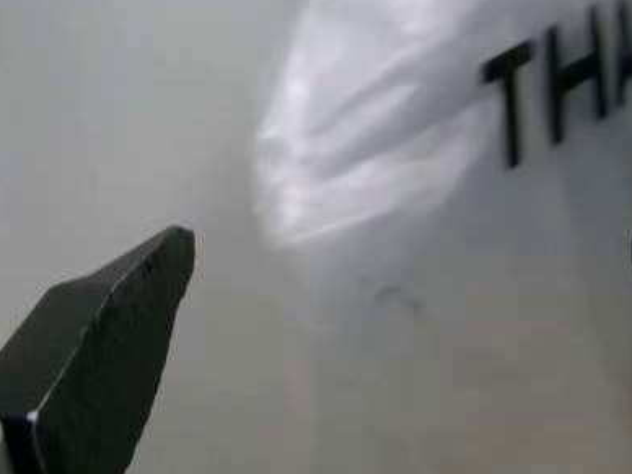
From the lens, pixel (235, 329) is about 273 millimeters away.
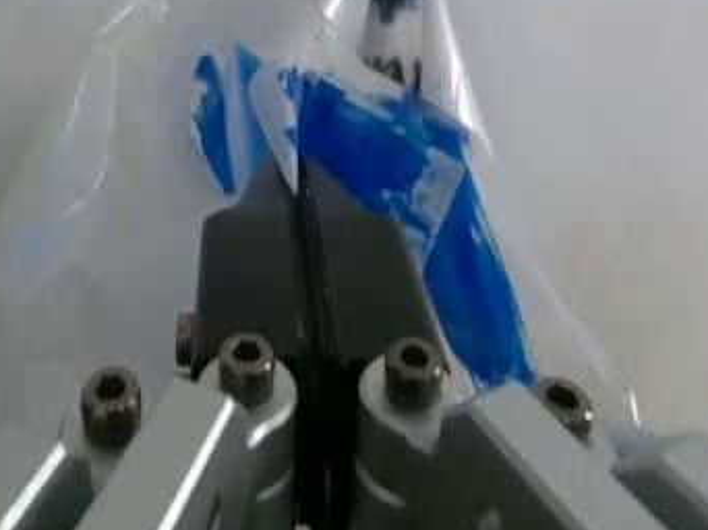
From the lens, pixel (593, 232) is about 628 millimeters away.
